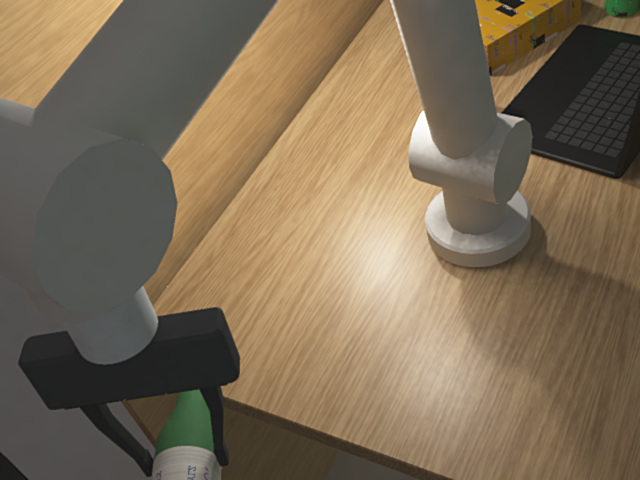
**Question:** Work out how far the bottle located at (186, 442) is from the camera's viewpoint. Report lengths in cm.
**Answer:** About 69.0 cm

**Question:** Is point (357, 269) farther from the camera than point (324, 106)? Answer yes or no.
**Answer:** No

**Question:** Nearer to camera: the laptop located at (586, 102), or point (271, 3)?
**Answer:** Point (271, 3)

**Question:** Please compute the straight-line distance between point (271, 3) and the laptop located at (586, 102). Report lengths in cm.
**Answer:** About 80.2 cm

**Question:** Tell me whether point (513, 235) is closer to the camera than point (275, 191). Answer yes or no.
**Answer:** Yes

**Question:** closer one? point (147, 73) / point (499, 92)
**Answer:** Point (147, 73)

